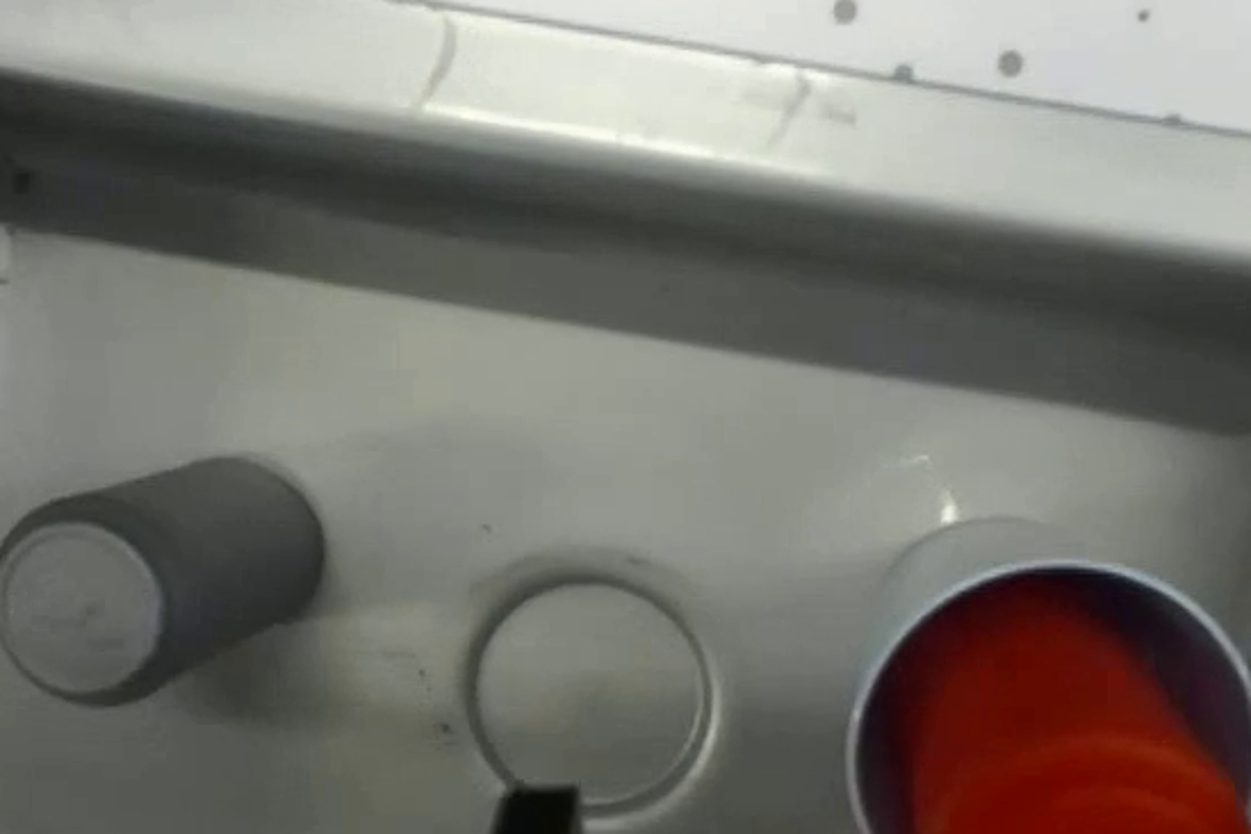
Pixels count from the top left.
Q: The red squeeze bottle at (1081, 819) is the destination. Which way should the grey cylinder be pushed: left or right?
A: right
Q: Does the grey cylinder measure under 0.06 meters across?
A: Yes
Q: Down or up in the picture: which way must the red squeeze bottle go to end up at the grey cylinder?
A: up
